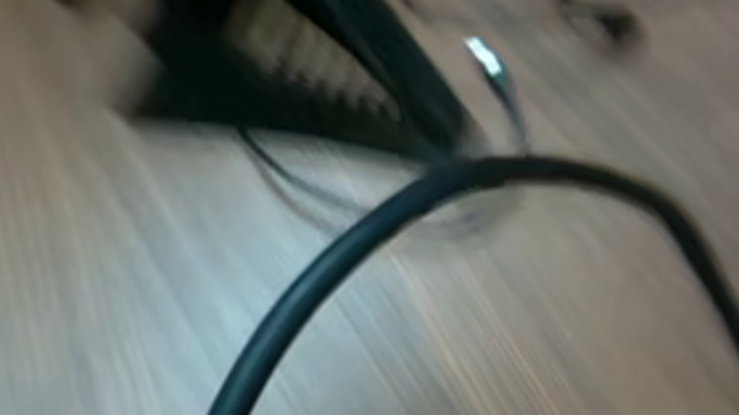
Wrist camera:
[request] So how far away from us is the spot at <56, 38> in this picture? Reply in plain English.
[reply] The z-distance from the camera to the spot at <56, 38> is 494 mm.
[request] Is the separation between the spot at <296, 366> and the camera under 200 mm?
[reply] No.
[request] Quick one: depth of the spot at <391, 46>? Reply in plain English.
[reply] Looking through the camera, the spot at <391, 46> is about 196 mm away.
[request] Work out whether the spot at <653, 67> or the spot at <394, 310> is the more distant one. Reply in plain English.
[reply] Comparing the spot at <394, 310> and the spot at <653, 67>, the more distant object is the spot at <653, 67>.
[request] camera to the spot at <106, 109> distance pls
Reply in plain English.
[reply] The distance between the lens and the spot at <106, 109> is 466 mm.
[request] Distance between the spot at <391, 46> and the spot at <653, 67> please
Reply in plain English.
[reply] Measured point to point, the spot at <391, 46> and the spot at <653, 67> are 329 mm apart.
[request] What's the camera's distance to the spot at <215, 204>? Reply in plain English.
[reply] In camera coordinates, the spot at <215, 204> has a depth of 434 mm.
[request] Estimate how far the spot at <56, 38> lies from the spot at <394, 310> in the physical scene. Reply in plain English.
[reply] The Euclidean distance from the spot at <394, 310> to the spot at <56, 38> measures 260 mm.
